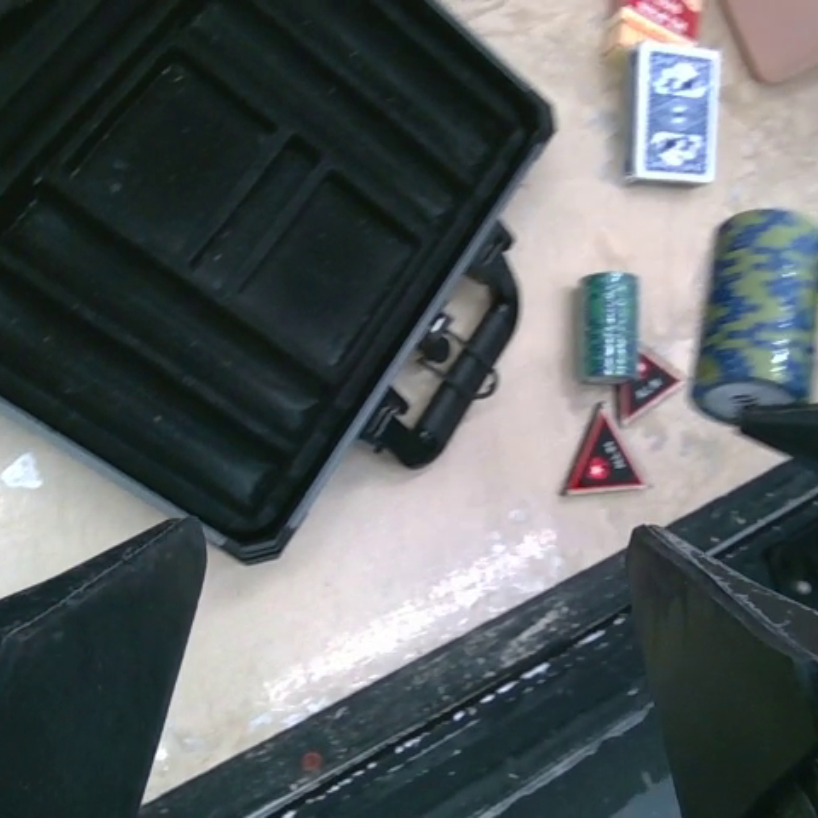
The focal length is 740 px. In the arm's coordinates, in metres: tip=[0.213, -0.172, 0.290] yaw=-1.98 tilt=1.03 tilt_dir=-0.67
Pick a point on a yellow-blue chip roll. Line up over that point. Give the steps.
Yellow-blue chip roll: at (769, 251)
Spot straight below the gripper: (241, 519)
Error right in the image ≈ 0.138 m
Error up in the image ≈ 0.092 m
Image right, in the arm's axes = (cos(yaw), sin(yaw)) = (cos(-1.98), sin(-1.98)) = (-0.398, -0.917)
Image up, in the arm's axes = (-sin(yaw), cos(yaw)) = (0.917, -0.398)
Move = error right × image right + error up × image up = 0.138 × (-0.398, -0.917) + 0.092 × (0.917, -0.398) = (0.029, -0.163) m
Goal = tip + move = (0.213, -0.172) + (0.029, -0.163) = (0.242, -0.335) m
Length of the move = √(0.029² + (-0.163)²) = 0.166 m
Already lined up (within 0.02 m)? 0.166 ≥ 0.02, so no
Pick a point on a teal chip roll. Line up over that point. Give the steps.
Teal chip roll: at (609, 288)
Spot straight below the gripper: (241, 519)
Error right in the image ≈ 0.220 m
Error up in the image ≈ 0.147 m
Image right, in the arm's axes = (cos(yaw), sin(yaw)) = (cos(-1.98), sin(-1.98)) = (-0.398, -0.917)
Image up, in the arm's axes = (-sin(yaw), cos(yaw)) = (0.917, -0.398)
Move = error right × image right + error up × image up = 0.220 × (-0.398, -0.917) + 0.147 × (0.917, -0.398) = (0.047, -0.260) m
Goal = tip + move = (0.213, -0.172) + (0.047, -0.260) = (0.260, -0.432) m
Length of the move = √(0.047² + (-0.260)²) = 0.264 m
Already lined up (within 0.02 m)? 0.264 ≥ 0.02, so no
